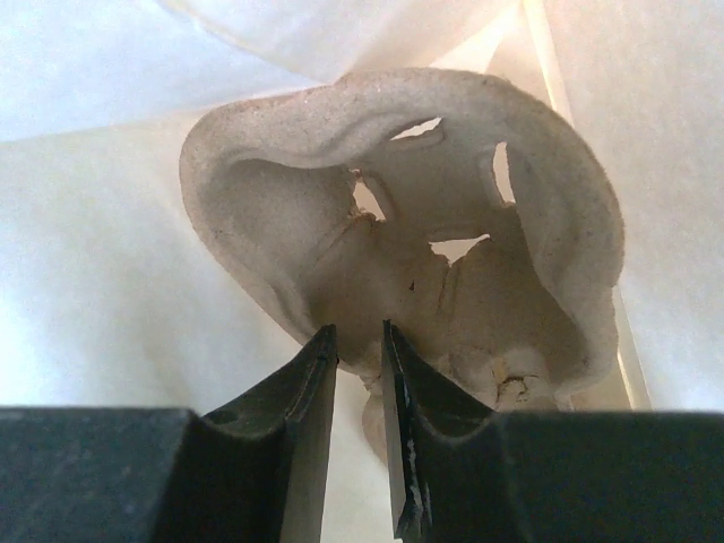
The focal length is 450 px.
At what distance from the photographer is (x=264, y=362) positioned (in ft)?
0.830

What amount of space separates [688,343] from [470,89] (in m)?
0.175

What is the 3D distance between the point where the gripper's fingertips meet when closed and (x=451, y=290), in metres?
0.037

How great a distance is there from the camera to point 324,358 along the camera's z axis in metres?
0.118

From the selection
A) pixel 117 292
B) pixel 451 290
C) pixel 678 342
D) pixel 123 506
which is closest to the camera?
pixel 123 506

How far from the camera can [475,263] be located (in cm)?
15.6

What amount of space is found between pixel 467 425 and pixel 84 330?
9.98 inches

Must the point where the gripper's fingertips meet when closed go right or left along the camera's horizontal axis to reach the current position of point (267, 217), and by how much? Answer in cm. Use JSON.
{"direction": "left", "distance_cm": 2.8}

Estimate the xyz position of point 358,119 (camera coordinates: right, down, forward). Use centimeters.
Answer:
(-0.1, -3.5, 9.8)

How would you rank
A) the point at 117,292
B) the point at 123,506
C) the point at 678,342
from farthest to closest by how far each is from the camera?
the point at 117,292
the point at 678,342
the point at 123,506

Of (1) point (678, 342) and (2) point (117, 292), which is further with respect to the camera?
(2) point (117, 292)

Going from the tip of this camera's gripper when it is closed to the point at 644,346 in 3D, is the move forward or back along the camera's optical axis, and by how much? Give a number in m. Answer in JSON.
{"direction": "forward", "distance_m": 0.052}

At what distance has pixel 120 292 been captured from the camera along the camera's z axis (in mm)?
245

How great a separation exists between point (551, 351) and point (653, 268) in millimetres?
90

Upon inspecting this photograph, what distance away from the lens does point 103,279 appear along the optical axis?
243 mm

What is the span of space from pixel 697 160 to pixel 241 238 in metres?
0.183

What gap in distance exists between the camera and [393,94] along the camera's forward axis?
93mm

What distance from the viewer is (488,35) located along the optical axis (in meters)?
0.190

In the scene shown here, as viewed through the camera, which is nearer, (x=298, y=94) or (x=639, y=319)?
(x=298, y=94)

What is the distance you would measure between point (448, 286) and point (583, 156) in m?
0.070

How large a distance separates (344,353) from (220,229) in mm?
62

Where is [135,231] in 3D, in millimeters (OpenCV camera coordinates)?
(-121, -24, 235)

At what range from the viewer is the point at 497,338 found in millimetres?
145

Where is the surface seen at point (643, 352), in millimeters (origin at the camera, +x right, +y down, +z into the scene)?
(129, 35, 202)

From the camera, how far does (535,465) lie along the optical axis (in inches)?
1.26

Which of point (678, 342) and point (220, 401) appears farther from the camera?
point (220, 401)

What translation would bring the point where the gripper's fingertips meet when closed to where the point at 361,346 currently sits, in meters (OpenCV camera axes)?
(0.001, 0.006, 0.010)
